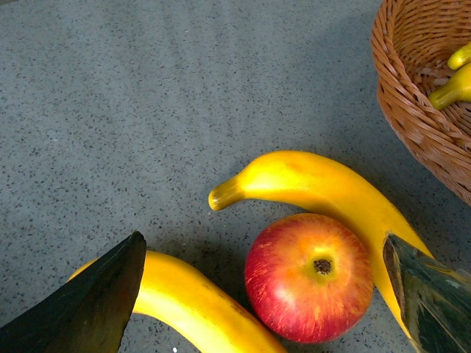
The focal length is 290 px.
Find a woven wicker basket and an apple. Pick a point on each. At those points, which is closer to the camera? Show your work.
Woven wicker basket: at (416, 34), depth ≈ 28.5 cm
Apple: at (307, 273), depth ≈ 15.1 cm
Comparison: 15.1 < 28.5
Closer to the camera: apple
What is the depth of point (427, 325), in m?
0.08
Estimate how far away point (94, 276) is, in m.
0.07
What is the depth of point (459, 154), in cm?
18.6
